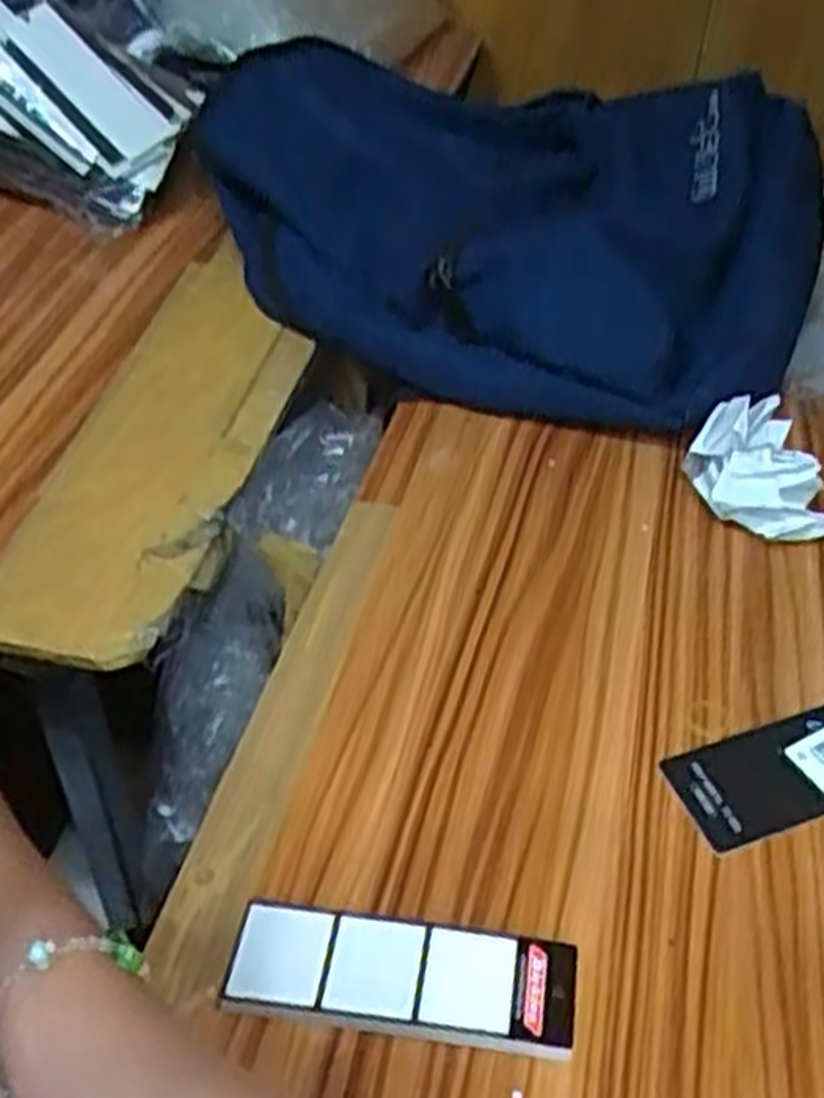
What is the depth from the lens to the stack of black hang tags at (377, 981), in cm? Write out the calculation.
Opposite edges: (231, 954), (576, 1006)
Physical span across the line of sight: about 12.1 cm
Span in the image = sqrt((576 - 231)^2 + (1006 - 954)^2) = 349 px
Focal length: about 1100 px
Distance = focal length * physical span / span in the image = 1100 * 12.1 / 349 = 38.1 cm
